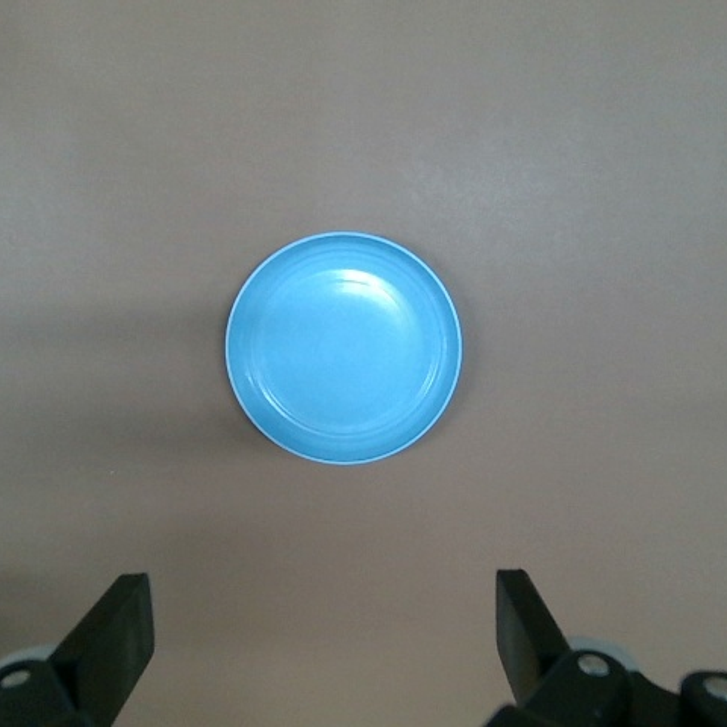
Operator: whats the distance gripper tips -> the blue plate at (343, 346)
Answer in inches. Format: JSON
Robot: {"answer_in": 13.9}
